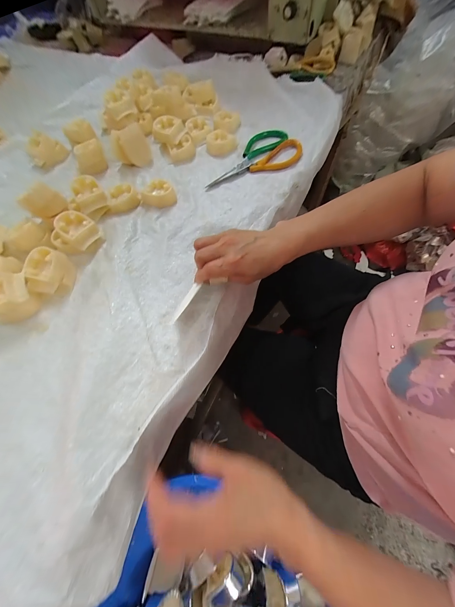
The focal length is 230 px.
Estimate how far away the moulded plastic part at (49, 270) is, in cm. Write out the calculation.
Edge pixels: (22, 270), (75, 271)
Physical size ≈ 7.7 cm
Apparent size = sqrt((75 - 22)^2 + (271 - 270)^2) = 53 px
Distance from the camera = focal length * physical size / apparent size = 230 * 7.7 / 53 = 33.4 cm
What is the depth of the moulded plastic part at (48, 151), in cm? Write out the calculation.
Edge pixels: (29, 137), (63, 162)
Physical size ≈ 8.3 cm
Apparent size = sqrt((63 - 29)^2 + (162 - 137)^2) = 42 px
Distance from the camera = focal length * physical size / apparent size = 230 * 8.3 / 42 = 45.5 cm
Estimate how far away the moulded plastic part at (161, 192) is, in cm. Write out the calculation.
Edge pixels: (140, 194), (176, 194)
Physical size ≈ 6.1 cm
Apparent size = 176 - 140 = 36 px
Distance from the camera = focal length * physical size / apparent size = 230 * 6.1 / 36 = 39.0 cm
